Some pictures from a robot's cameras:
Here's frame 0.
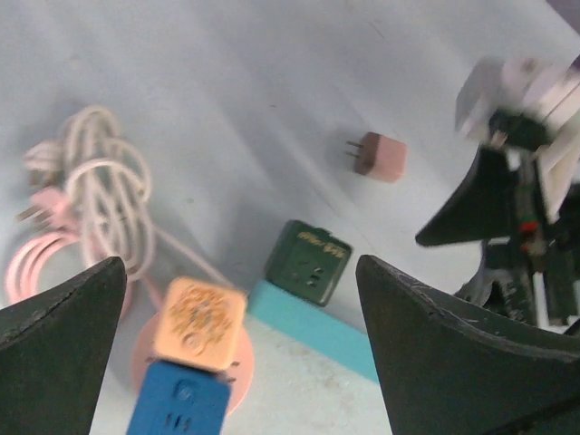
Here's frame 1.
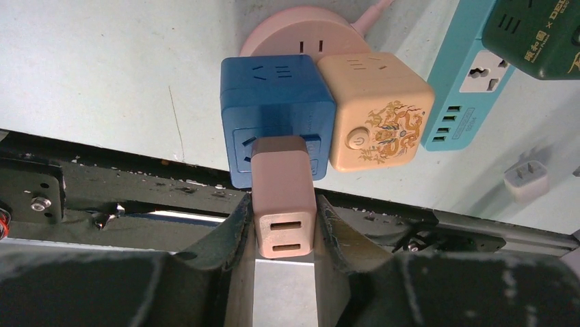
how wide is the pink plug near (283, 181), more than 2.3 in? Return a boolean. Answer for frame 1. false
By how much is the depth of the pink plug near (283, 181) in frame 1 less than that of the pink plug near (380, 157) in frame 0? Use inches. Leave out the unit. 11
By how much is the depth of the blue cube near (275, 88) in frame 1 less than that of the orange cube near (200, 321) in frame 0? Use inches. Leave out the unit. 5
